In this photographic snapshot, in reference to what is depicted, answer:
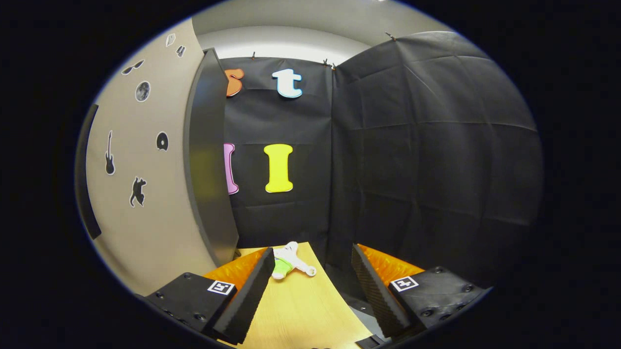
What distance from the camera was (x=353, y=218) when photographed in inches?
31.74

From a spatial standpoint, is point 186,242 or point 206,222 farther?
point 206,222

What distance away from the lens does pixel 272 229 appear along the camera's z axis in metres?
0.86

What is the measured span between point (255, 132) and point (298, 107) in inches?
11.69

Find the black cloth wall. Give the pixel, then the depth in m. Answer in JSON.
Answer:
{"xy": [427, 169], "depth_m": 0.458}

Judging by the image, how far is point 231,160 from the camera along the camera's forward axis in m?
0.74

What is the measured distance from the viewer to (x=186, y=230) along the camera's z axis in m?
0.26

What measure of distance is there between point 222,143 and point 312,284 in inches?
27.16

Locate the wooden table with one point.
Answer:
(299, 311)

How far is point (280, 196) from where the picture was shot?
857mm

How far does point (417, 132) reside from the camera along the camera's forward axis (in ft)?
1.58

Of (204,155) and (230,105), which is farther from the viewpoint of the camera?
(230,105)

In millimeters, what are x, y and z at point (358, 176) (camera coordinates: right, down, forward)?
(242, 12, 769)

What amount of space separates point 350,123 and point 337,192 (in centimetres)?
45.2

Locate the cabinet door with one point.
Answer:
[141, 193]

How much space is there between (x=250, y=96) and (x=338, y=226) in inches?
39.83

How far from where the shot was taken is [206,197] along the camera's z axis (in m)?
0.37

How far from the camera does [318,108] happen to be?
0.87 m

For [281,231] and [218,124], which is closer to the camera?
[218,124]

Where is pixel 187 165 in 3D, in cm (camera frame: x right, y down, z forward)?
(-27.9, -2.4, 27.9)
